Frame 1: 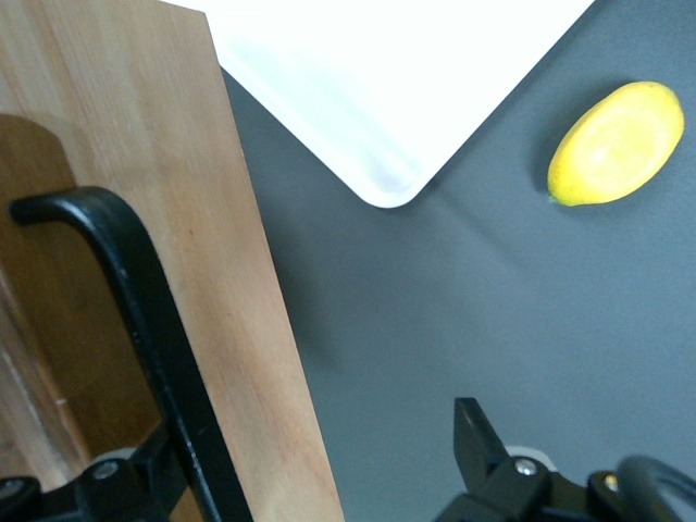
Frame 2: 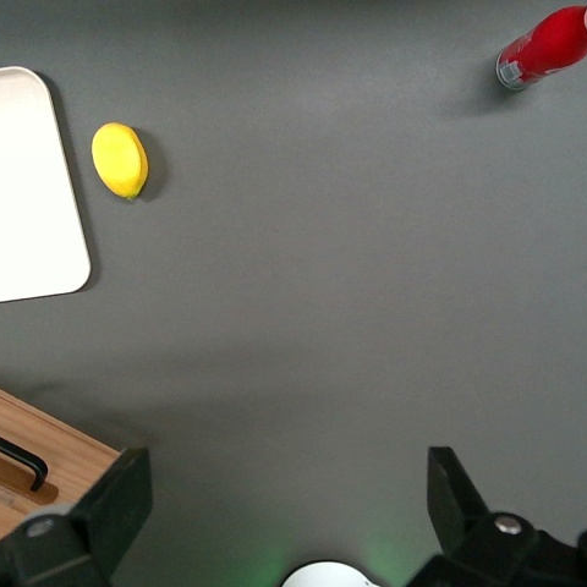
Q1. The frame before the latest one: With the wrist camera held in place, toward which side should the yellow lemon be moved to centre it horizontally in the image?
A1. left

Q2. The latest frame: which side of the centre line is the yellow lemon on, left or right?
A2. left

